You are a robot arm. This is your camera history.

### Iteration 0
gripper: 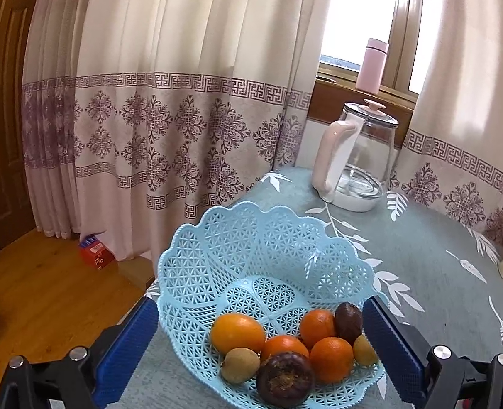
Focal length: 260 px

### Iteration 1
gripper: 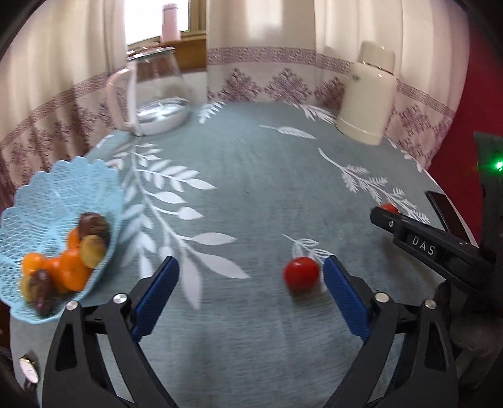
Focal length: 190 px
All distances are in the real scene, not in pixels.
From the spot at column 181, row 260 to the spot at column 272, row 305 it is 0.091m.
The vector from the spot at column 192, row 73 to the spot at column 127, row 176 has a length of 0.441m.
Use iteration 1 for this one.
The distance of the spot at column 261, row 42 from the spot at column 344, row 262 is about 0.592m.
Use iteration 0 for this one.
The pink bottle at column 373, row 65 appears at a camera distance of 0.549m.
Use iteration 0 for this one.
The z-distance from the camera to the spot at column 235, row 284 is 0.253m.
